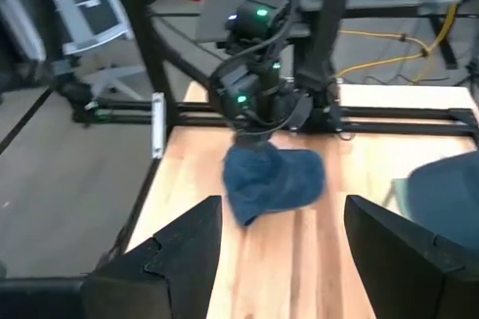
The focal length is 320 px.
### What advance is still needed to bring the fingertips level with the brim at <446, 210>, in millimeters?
267 mm

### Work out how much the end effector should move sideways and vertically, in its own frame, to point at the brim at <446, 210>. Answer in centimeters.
23.7 cm to the right and 16.1 cm down

